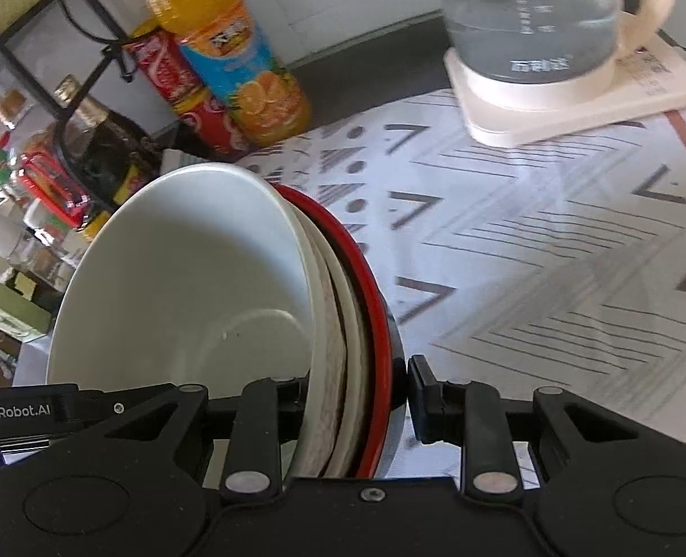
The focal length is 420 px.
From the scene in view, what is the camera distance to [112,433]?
0.233 feet

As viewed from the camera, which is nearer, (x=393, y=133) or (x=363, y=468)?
(x=363, y=468)

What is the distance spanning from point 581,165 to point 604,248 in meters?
0.07

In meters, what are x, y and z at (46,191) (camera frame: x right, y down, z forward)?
(-0.300, -0.082, 0.341)

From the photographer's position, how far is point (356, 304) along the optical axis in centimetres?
11.2

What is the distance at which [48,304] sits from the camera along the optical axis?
0.53m

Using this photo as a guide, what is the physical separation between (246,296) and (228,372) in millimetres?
34

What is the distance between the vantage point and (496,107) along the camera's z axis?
30.7 centimetres

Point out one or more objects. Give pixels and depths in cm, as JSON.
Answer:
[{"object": "patterned cloth", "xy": [559, 255], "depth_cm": 25.4}]

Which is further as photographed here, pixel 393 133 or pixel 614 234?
pixel 393 133

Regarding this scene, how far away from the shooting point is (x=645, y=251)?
0.733 ft

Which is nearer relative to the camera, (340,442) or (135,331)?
(340,442)

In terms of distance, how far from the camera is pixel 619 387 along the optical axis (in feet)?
0.65

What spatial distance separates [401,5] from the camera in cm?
38.8

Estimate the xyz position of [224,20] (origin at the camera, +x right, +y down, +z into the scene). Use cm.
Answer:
(-11.3, -23.5, 32.6)

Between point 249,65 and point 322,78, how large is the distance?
0.10 m

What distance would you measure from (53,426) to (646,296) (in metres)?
0.31

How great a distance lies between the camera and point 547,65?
0.25 meters
